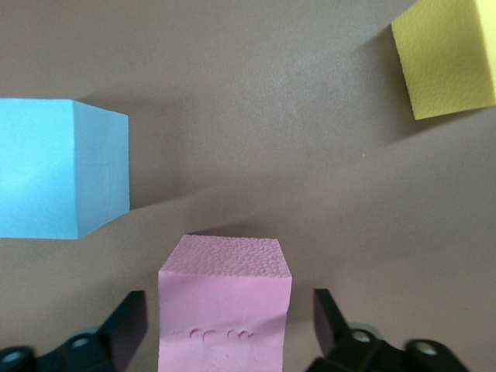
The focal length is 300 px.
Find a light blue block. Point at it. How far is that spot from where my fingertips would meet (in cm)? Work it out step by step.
Where the fingertips would meet: pixel (230, 296), depth ≈ 16.4 cm
Light blue block: pixel (64, 147), depth ≈ 12.4 cm
Forward = object depth − fingertip depth = 12.4 − 16.4 = -4.0 cm
Right of the fingertips ≈ -6.6 cm
Down from the fingertips ≈ -7.6 cm
Distance = √(forward² + right² + down²) = √((-4.0)² + (-6.6)² + (-7.6)²) = 10.8 cm
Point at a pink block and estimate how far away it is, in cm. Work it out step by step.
Location: (225, 287)
Opposite edges: (159, 303), (288, 303)
Size in the image = 288 − 159 = 129 px
True size ≈ 5.9 cm
Depth = focal length × true size / size in the image = 300 × 5.9 / 129 = 13.7 cm
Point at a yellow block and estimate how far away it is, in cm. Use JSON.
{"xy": [445, 38], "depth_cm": 13.8}
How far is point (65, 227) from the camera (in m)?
0.129
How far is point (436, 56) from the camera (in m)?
0.145
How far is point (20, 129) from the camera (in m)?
0.122
